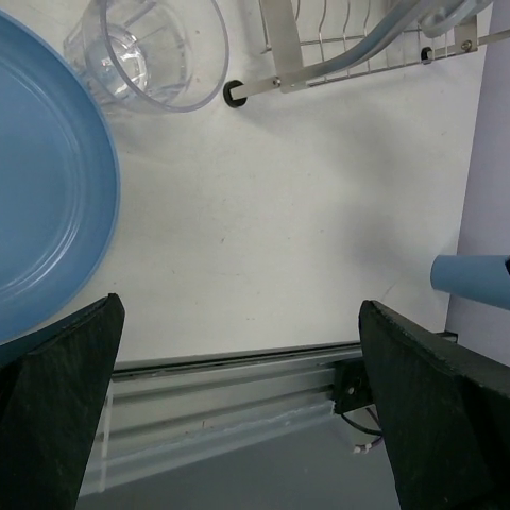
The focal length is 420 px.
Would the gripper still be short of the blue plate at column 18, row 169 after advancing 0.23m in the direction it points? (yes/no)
No.
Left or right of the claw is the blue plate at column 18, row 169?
left
